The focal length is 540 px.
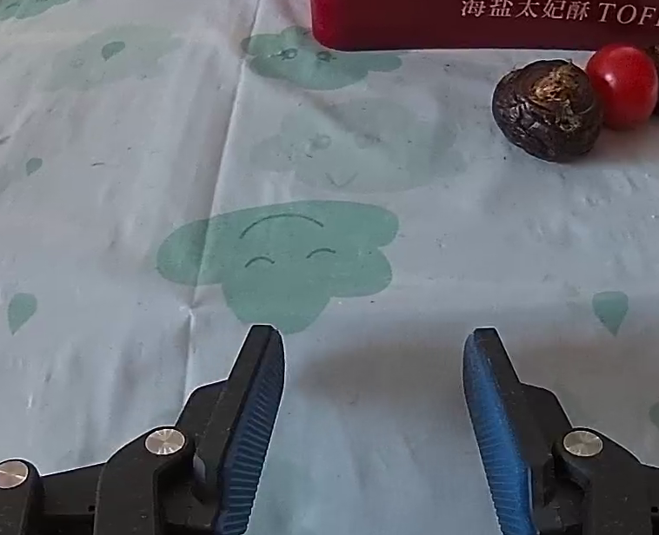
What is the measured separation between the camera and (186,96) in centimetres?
19.3

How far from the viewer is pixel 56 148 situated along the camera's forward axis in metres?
0.182

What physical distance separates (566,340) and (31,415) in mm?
148

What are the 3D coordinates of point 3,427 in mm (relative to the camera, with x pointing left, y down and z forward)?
(92, 48, 126)

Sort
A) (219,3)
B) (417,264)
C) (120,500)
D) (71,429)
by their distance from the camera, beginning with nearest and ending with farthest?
(120,500)
(71,429)
(417,264)
(219,3)

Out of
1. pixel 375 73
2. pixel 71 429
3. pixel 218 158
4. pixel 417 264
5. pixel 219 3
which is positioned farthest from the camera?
pixel 219 3

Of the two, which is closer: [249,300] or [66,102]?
[249,300]

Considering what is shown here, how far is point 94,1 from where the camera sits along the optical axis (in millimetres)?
242

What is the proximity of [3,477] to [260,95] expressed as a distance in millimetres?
158

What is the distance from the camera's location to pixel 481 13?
0.616 ft

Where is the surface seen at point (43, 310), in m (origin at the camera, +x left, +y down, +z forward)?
(0.087, 0.015, 0.146)

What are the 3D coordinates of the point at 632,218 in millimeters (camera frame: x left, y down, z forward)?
(-98, -14, 153)

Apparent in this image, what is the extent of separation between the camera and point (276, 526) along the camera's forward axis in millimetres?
114

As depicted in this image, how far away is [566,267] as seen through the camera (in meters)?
0.145

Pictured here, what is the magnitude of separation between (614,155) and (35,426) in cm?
20.4

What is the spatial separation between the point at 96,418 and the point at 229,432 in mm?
63

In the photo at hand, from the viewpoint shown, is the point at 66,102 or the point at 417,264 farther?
the point at 66,102

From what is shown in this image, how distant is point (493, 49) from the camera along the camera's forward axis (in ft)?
0.663

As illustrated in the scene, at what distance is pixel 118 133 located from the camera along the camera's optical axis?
18.4 centimetres

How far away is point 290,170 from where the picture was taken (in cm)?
17.0

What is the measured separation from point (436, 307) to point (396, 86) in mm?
92

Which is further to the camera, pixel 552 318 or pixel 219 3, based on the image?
pixel 219 3

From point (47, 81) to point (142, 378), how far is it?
15.3cm
